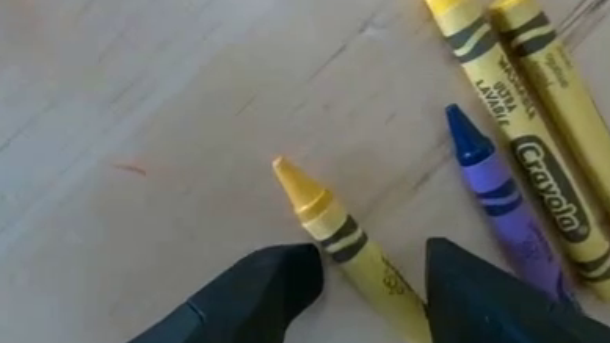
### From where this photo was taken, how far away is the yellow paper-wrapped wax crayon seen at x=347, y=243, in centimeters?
10.1

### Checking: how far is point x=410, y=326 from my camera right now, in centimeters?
10.6

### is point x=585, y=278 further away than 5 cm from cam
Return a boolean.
true

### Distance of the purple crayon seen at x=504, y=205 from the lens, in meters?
0.105

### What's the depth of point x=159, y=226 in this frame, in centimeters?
9.8

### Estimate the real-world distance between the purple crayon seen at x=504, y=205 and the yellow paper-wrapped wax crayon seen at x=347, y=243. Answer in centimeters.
3.4

